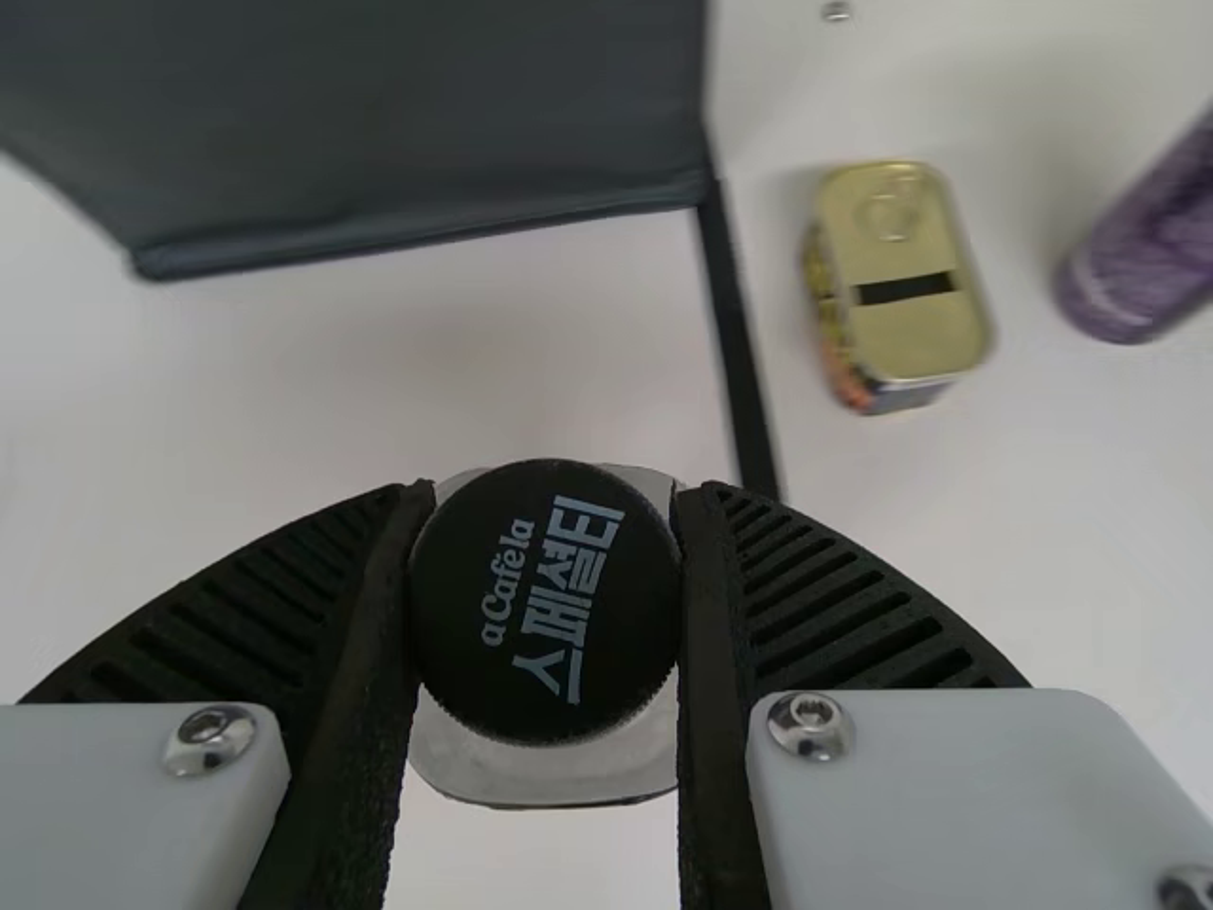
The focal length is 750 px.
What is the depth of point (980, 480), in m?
0.326
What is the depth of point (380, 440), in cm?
34.9
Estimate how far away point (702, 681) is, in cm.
7.6
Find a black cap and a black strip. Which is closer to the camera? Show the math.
Black cap: at (544, 567), depth ≈ 9.6 cm
Black strip: at (751, 440), depth ≈ 33.7 cm
Depths: 9.6 < 33.7
Closer to the camera: black cap
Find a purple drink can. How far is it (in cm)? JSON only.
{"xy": [1140, 273], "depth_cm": 29.5}
